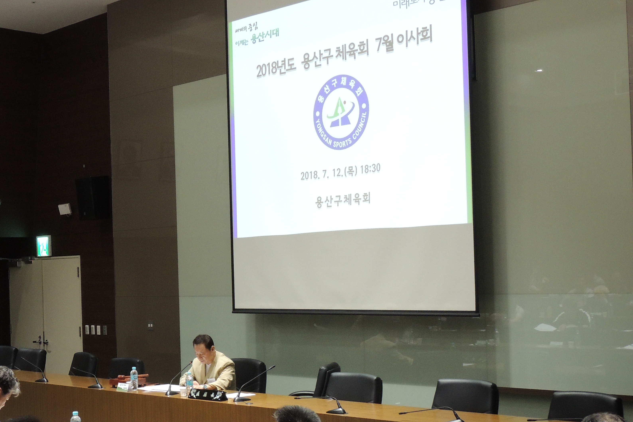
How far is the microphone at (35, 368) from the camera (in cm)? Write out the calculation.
Edges: (16, 361), (48, 380)
True size across the view ≈ 37.6 cm
Size in pixels = sqrt((48 - 16)^2 + (380 - 361)^2) = 37 px
Focal length ≈ 1060 px
Distance from the camera = focal length * true size / size in pixels = 1060 * 37.6 / 37 = 1077.2 cm
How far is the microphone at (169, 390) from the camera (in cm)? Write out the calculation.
Edges: (189, 362), (169, 396)
True size across the view ≈ 35.8 cm
Size in pixels = sqrt((189 - 169)^2 + (396 - 362)^2) = 39 px
Distance from the camera = focal length * true size / size in pixels = 1060 * 35.8 / 39 = 973.0 cm
